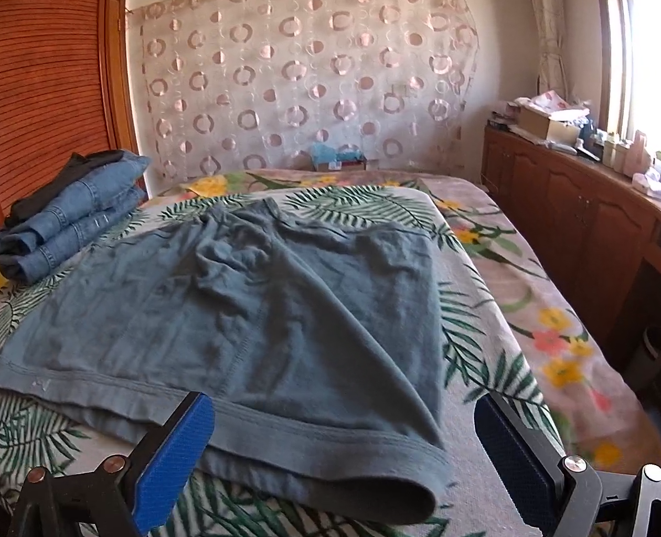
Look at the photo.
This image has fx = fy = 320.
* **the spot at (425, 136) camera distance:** 189.7 cm
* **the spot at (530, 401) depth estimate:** 13.9 cm
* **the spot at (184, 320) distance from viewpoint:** 21.0 cm
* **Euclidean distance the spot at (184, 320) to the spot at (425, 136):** 203.0 cm
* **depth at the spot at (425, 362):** 16.9 cm
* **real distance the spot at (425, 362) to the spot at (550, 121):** 166.7 cm
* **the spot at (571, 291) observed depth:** 111.7 cm
